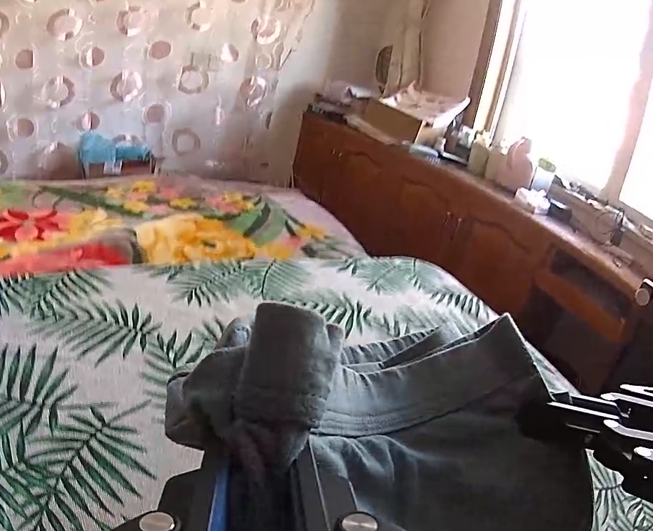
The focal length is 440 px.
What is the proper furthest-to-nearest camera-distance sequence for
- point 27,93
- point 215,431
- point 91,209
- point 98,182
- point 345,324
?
1. point 27,93
2. point 98,182
3. point 91,209
4. point 345,324
5. point 215,431

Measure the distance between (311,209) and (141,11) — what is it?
120.6cm

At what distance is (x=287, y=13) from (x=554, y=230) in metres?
1.581

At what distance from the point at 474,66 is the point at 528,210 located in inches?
34.87

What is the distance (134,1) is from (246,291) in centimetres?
182.6

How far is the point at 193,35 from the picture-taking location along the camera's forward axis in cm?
177.9

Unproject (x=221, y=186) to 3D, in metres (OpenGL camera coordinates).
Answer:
(-0.351, 0.278, -1.478)

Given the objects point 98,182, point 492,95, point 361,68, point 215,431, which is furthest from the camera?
point 361,68

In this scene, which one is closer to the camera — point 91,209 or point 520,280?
point 91,209

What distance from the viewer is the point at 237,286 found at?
0.409 metres

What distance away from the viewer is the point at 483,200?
1.519m

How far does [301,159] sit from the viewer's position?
234.1 cm

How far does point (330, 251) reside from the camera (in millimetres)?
1271

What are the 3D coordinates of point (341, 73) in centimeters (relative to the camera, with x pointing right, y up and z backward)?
(11.4, 105.7, -228.0)

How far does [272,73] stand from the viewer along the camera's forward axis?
6.784 feet

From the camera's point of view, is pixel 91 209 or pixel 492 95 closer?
pixel 91 209

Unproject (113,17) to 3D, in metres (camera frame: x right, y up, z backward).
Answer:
(-0.856, 1.126, -1.544)

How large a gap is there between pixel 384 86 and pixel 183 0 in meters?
1.113

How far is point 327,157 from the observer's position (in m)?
2.178

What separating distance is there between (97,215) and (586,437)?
3.850 ft

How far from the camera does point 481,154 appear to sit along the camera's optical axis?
1.843 metres

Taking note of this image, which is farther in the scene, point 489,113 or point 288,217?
point 489,113

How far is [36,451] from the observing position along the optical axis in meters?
0.191
